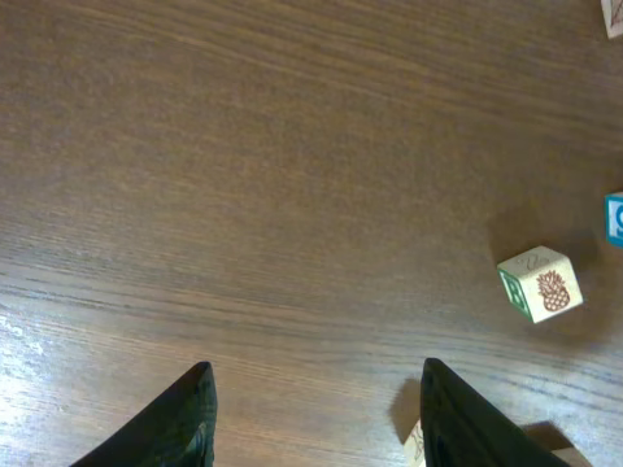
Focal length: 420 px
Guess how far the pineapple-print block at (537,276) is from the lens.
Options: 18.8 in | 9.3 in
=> 9.3 in
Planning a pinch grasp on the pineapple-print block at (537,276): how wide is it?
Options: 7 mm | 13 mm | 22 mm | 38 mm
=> 38 mm
